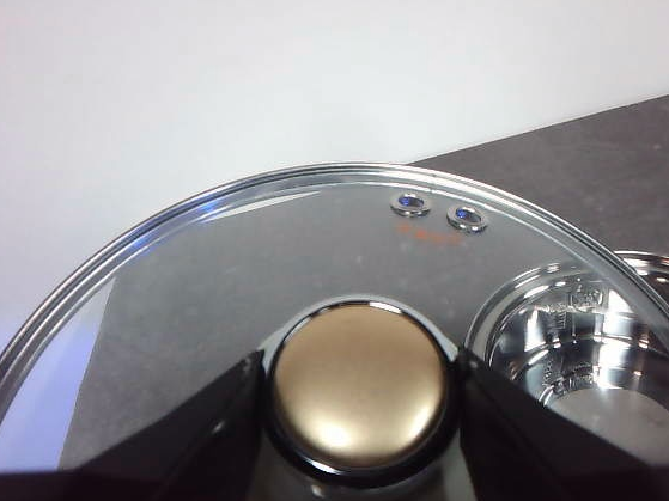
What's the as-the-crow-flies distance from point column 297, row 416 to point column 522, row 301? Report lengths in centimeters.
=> 27.6 centimetres.
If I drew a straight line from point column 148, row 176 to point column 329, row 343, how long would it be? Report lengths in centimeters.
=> 79.6 centimetres.
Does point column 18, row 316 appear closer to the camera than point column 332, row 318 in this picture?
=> No.
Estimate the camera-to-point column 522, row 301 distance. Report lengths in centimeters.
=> 35.1 centimetres.
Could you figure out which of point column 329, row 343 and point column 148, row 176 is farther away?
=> Point column 148, row 176.
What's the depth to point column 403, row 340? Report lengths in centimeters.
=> 11.7 centimetres.
